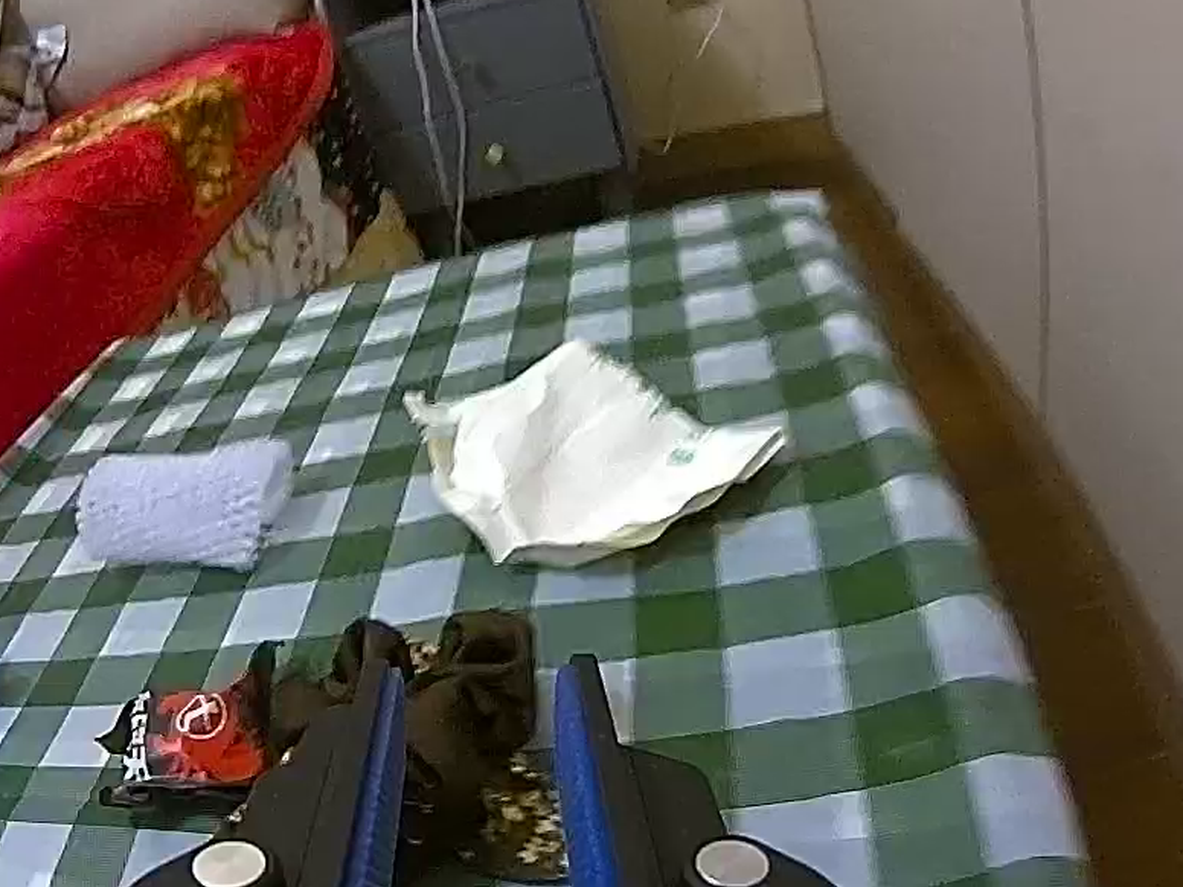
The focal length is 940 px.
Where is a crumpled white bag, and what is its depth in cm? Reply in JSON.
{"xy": [584, 464], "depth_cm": 34.1}
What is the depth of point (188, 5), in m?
1.105
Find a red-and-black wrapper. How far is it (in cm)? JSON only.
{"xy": [195, 736], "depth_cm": 26.7}
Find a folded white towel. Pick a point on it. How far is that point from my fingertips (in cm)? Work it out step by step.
Where the fingertips would meet: pixel (484, 721), depth ≈ 12.9 cm
Folded white towel: pixel (188, 502), depth ≈ 37.2 cm
Ahead = object depth - fingertip depth = 37.2 - 12.9 = 24.3 cm
Right of the fingertips ≈ -11.9 cm
Down from the fingertips ≈ -2.1 cm
Straight-line distance = √(ahead² + right² + down²) = √(24.3² + (-11.9)² + (-2.1)²) = 27.1 cm
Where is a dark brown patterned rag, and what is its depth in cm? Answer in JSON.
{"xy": [461, 700], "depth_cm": 23.0}
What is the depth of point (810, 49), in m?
1.353
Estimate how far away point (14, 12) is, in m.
1.128
